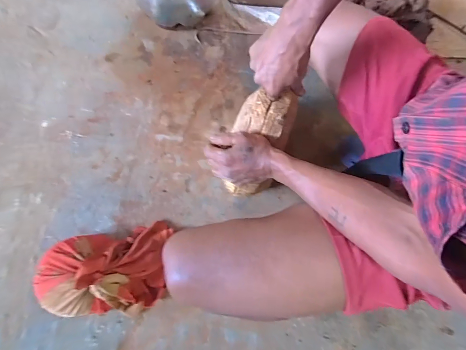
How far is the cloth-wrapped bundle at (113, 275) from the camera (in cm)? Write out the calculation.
Edges: (32, 287), (163, 264)
Real span ~ 27.9 cm
Span in pixels = sqrt((163 - 32)**2 + (287 - 264)**2) = 133 px
Focal length ~ 280 px
Depth = focal length * real span / span in pixels = 280 * 27.9 / 133 = 58.7 cm
